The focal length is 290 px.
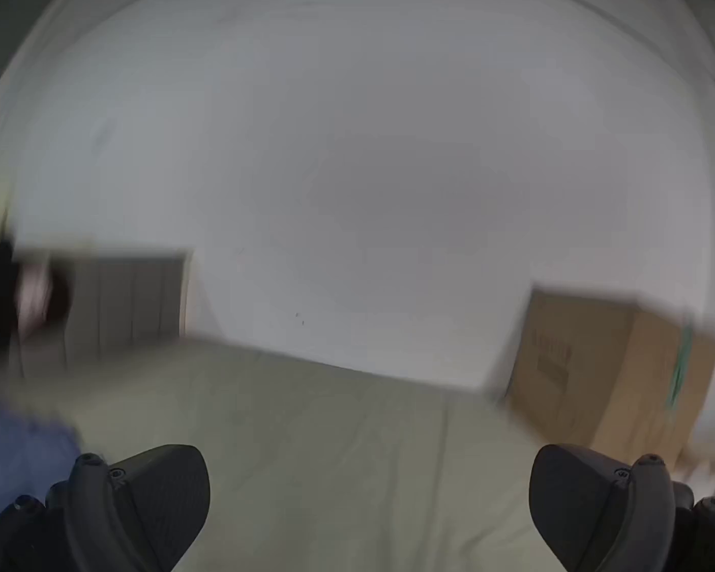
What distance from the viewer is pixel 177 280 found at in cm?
114.7

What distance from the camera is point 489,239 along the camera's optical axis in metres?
1.06

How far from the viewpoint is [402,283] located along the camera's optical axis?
1.11 meters

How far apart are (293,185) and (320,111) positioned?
0.36m

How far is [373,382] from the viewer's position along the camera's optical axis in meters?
1.01

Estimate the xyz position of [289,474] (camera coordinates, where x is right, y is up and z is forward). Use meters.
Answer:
(-0.138, -0.365, 0.476)

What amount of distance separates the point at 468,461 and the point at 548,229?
969mm

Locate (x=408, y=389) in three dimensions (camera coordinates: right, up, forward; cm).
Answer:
(18.2, -36.6, 97.1)

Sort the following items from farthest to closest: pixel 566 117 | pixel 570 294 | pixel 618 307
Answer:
pixel 566 117, pixel 570 294, pixel 618 307

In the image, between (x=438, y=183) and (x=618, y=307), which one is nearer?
(x=618, y=307)

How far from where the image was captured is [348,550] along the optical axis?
0.991 ft

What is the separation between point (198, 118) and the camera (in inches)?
46.86

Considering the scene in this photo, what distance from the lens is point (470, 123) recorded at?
3.406 feet

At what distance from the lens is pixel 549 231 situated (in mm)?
1018

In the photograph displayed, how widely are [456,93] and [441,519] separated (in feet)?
4.70

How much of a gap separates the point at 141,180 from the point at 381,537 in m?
1.82

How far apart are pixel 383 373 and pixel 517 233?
2.594ft

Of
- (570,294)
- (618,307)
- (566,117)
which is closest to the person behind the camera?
(618,307)

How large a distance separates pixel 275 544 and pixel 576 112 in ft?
5.88

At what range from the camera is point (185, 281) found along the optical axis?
1.20 meters

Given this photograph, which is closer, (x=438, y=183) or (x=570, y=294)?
(x=570, y=294)

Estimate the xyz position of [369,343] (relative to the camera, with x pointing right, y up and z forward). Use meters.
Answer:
(0.047, -0.229, 1.135)
